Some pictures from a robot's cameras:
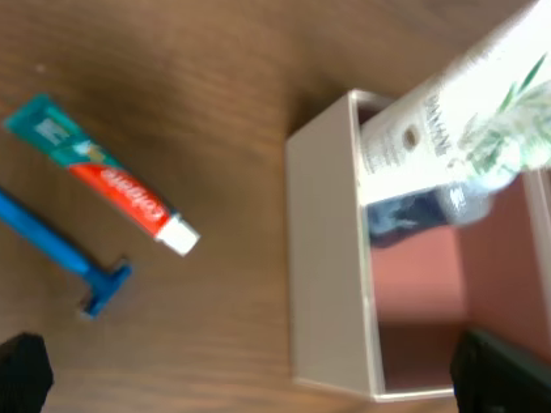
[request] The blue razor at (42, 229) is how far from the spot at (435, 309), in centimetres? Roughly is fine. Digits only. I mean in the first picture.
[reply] 33
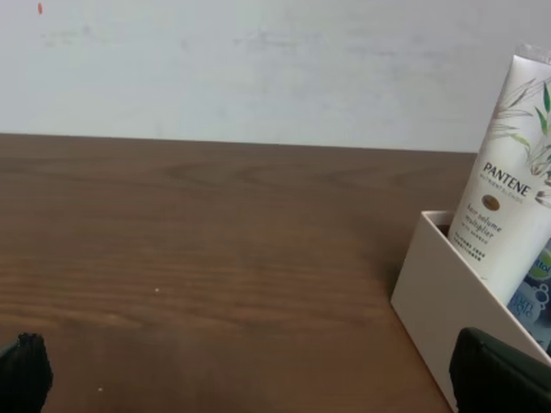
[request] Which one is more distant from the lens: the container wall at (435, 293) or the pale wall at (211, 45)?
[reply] pale wall
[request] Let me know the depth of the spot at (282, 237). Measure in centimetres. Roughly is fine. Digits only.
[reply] 43
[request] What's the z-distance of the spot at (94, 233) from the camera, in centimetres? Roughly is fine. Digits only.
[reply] 40
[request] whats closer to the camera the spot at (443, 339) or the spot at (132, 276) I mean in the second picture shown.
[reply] spot at (443, 339)
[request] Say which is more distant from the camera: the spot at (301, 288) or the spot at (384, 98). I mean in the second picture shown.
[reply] spot at (384, 98)
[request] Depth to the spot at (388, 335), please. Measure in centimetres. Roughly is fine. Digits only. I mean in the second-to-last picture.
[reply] 37
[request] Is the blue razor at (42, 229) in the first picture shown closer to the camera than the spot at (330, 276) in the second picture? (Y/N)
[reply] Y.
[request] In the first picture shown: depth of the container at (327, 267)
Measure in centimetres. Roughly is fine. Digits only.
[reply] 29
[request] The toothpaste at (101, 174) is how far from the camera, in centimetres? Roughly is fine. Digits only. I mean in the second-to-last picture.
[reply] 27
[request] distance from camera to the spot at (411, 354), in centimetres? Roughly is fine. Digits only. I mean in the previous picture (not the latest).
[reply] 37
